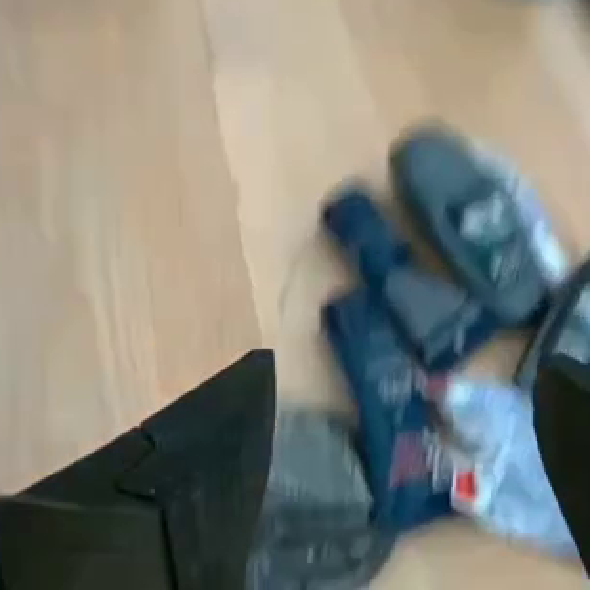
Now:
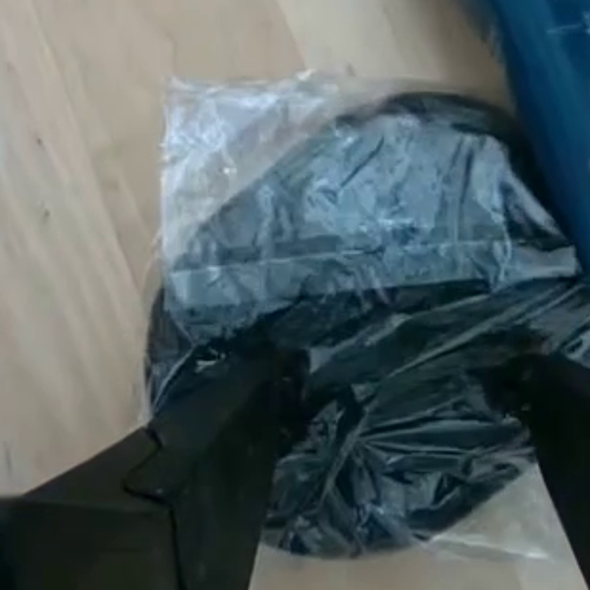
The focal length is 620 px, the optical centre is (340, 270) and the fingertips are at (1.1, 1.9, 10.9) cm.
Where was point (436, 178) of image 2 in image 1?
[328, 456]
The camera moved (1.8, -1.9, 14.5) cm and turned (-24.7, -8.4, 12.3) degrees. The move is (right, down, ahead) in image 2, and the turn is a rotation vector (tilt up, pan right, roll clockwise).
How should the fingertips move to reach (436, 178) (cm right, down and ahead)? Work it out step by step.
Same point in image 1: (328, 456)
Lens distortion: small, but the point shifts too little to triangulate reliably
Depth by eye ≈ 11.2 cm
Right of the camera = (x - centre x) · depth / focal length = (436 - 340) · 11.2 / 620 = 1.7 cm
Down from the camera = (y - centre y) · depth / focal length = (178 - 270) · 11.2 / 620 = -1.7 cm
From the fingertips = (right, down, depth) - fingertips = (1.7, -1.7, 11.2) - (1.1, 1.9, 10.9) = (0.6, -3.6, 0.3) cm
Between the fingers? no
